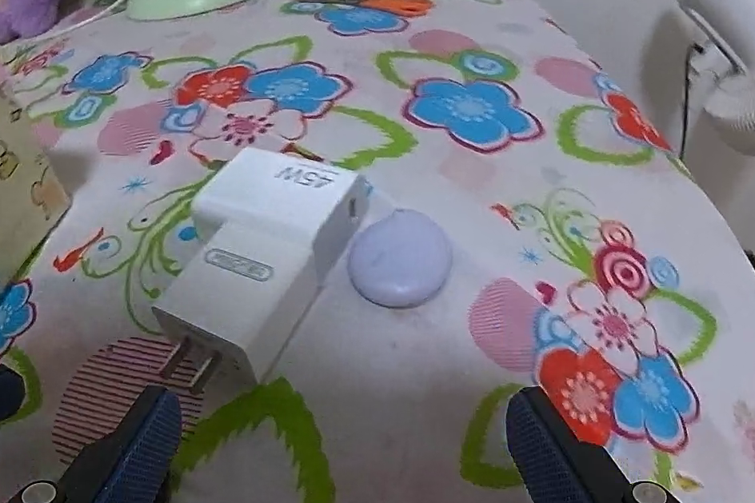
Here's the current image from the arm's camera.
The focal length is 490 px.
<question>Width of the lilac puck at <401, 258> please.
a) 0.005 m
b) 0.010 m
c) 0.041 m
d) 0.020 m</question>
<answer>c</answer>
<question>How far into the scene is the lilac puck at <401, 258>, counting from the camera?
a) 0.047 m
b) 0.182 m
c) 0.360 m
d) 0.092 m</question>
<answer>b</answer>
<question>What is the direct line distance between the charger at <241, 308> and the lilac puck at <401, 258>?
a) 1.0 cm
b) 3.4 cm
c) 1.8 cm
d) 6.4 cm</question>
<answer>d</answer>
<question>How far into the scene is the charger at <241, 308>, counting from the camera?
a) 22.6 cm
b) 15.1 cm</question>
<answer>b</answer>
